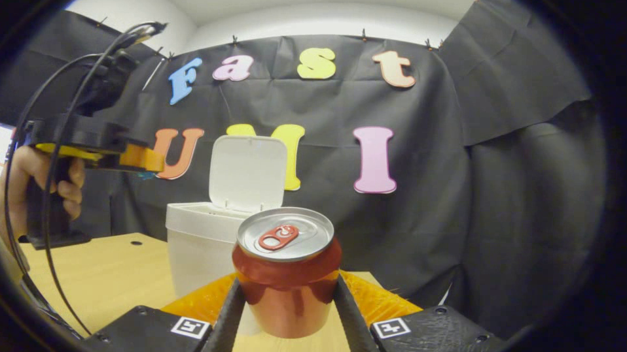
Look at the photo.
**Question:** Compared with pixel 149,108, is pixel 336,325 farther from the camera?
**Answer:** No.

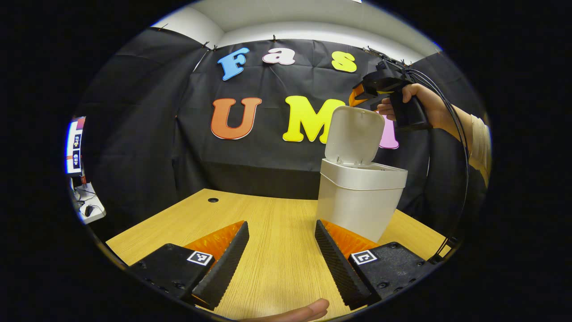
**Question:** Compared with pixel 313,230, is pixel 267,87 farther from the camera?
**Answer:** Yes.

